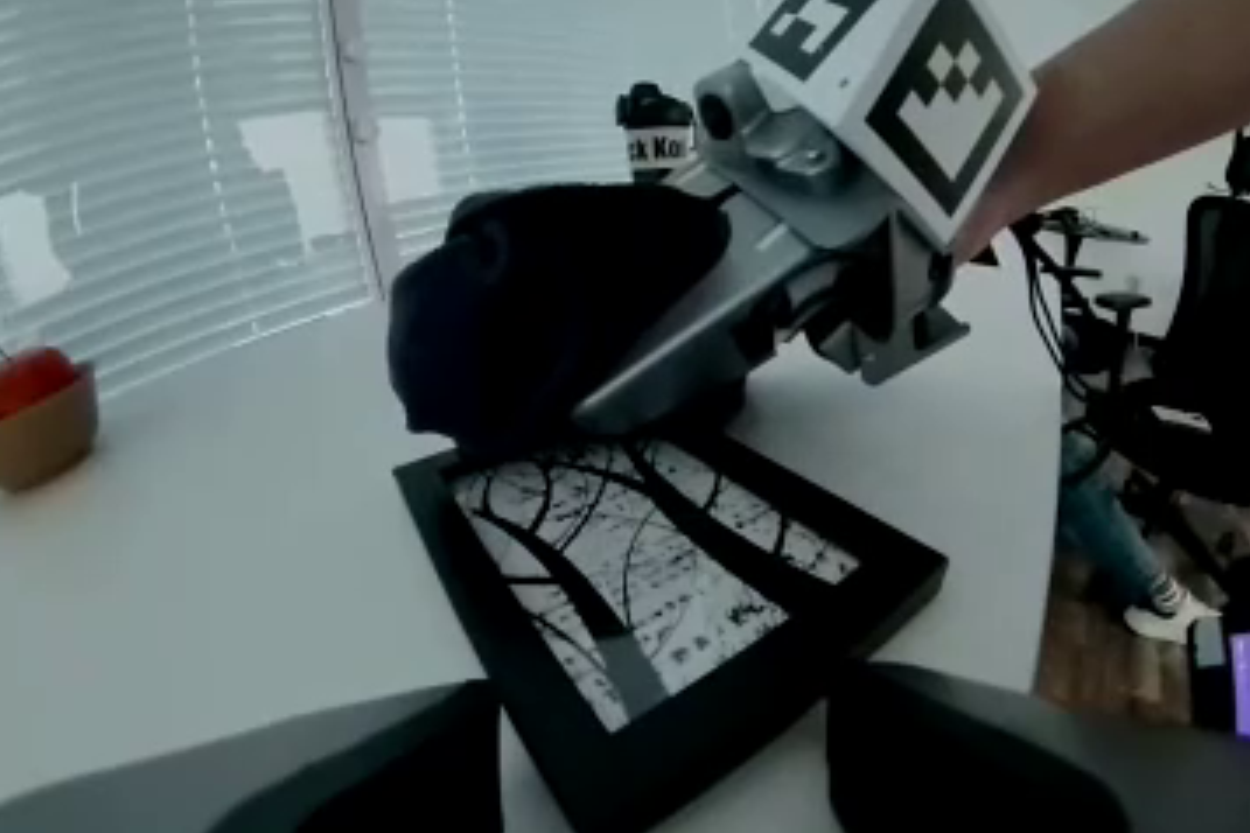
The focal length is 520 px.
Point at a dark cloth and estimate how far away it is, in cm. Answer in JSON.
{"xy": [544, 281], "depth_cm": 15.6}
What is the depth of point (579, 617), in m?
0.131
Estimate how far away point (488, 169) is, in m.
0.688
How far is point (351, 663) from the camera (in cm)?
12.9
